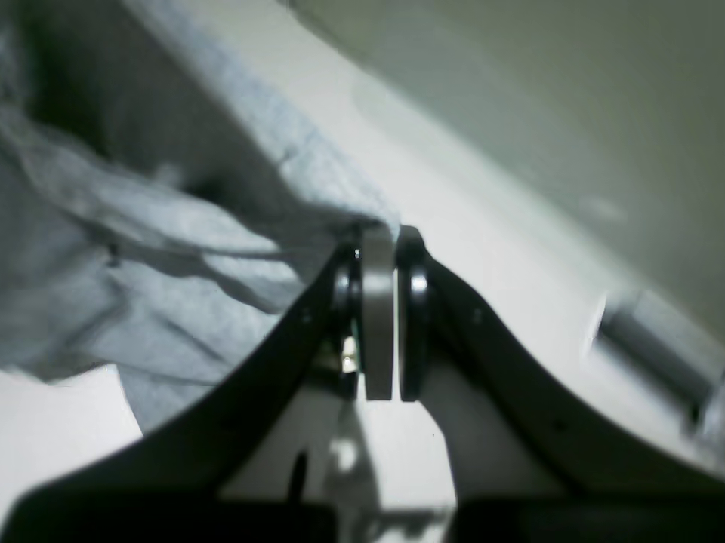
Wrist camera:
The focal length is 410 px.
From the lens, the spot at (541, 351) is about 0.451 metres away.
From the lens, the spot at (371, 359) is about 0.099 metres away.
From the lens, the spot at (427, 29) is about 0.412 metres away.
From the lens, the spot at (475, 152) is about 0.494 metres away.
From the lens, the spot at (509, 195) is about 0.495 metres away.
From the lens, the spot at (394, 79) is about 0.475 metres away.
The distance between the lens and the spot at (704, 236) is 0.446 metres.
